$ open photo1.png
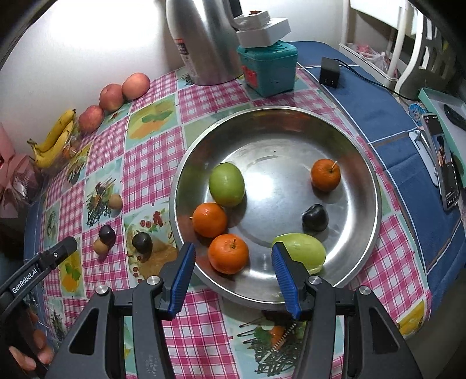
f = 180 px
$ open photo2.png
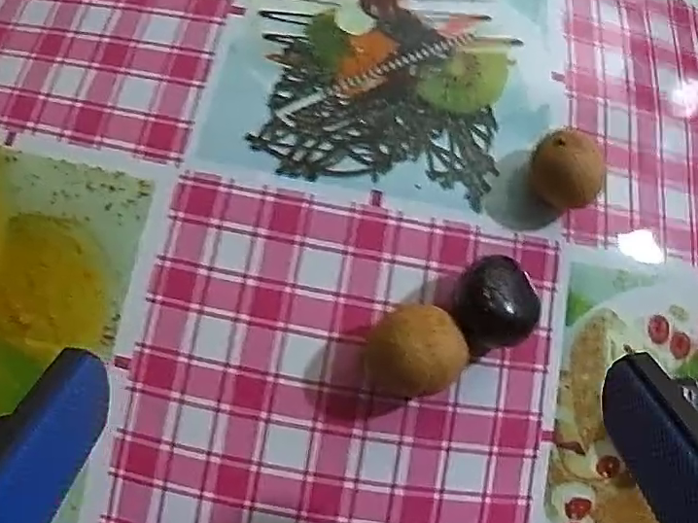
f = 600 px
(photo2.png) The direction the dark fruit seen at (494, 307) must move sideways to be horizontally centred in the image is left.
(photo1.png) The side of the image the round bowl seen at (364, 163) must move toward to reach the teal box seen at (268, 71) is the left.
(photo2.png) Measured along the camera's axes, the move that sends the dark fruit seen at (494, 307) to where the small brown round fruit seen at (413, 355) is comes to 0.02 m to the left, 0.01 m down and 0.01 m back.
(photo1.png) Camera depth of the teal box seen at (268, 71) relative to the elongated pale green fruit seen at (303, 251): farther.
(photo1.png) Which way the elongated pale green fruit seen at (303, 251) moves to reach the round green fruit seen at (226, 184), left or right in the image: left.
